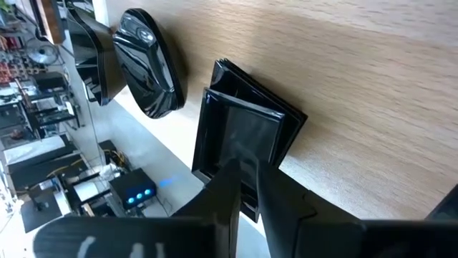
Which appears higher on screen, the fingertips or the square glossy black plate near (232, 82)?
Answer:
the square glossy black plate near (232, 82)
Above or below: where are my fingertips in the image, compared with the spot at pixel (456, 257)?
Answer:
above
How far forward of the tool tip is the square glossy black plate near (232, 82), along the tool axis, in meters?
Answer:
around 0.042 m
